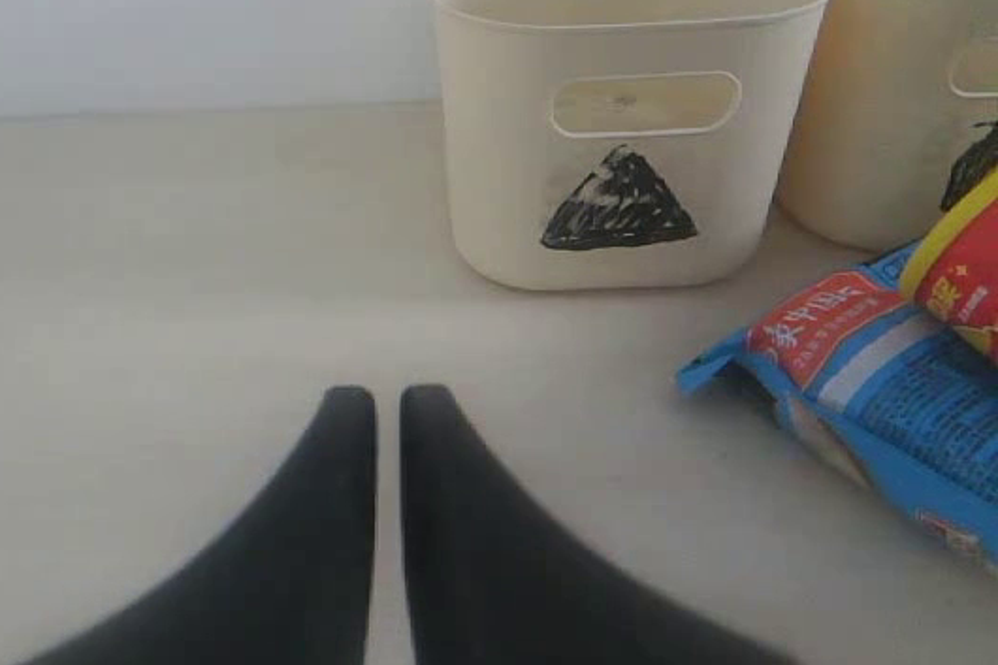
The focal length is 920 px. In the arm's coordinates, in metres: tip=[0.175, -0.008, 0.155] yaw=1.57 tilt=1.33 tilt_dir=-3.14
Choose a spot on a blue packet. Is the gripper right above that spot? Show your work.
Blue packet: pixel (887, 400)
Spot straight below the gripper: below the image
Error right in the image: about 0.161 m
Error up in the image: about 0.144 m
Image right, in the arm's axes = (cos(yaw), sin(yaw)) = (cos(1.57), sin(1.57)) = (0.001, 1.000)
Image up, in the arm's axes = (-sin(yaw), cos(yaw)) = (-1.000, 0.001)
Move = error right * image right + error up * image up = 0.161 * (0.001, 1.000) + 0.144 * (-1.000, 0.001) = (-0.144, 0.161) m
Goal = tip + move = (0.175, -0.008) + (-0.144, 0.161) = (0.031, 0.153) m
Length of the move = sqrt((-0.144)^2 + 0.161^2) = 0.216 m
Lined up (within 0.02 m)? 0.216 >= 0.02, so no
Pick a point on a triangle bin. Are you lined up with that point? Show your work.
Triangle bin: pixel (624, 93)
Spot straight below the gripper: below the image
Error right in the image: about 0.108 m
Error up in the image: about 0.321 m
Image right, in the arm's axes = (cos(yaw), sin(yaw)) = (cos(1.57), sin(1.57)) = (0.001, 1.000)
Image up, in the arm's axes = (-sin(yaw), cos(yaw)) = (-1.000, 0.001)
Move = error right * image right + error up * image up = 0.108 * (0.001, 1.000) + 0.321 * (-1.000, 0.001) = (-0.321, 0.108) m
Goal = tip + move = (0.175, -0.008) + (-0.321, 0.108) = (-0.146, 0.100) m
Length of the move = sqrt((-0.321)^2 + 0.108^2) = 0.339 m
Lined up (within 0.02 m)? 0.339 >= 0.02, so no
